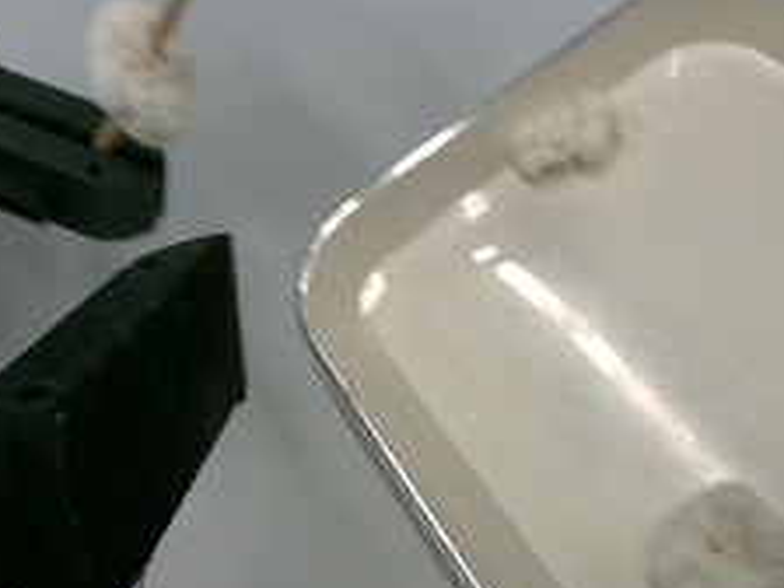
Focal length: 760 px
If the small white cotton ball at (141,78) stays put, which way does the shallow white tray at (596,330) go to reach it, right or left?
left

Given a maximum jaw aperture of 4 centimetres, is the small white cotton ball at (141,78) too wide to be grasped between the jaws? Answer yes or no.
no

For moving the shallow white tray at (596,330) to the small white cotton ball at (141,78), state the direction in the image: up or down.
up

